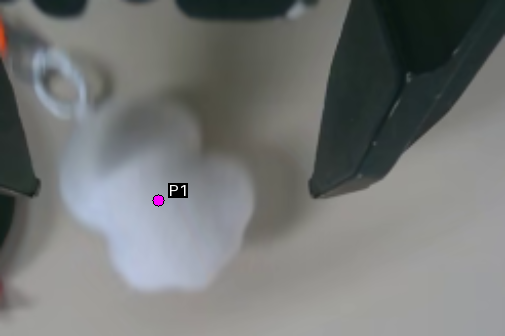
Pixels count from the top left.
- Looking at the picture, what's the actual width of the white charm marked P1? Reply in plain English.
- It's about 1.7 inches across.
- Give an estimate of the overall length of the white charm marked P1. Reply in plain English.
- Somewhere around 2.6 inches.
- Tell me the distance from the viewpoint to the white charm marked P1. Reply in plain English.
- It's about 4.6 inches away.
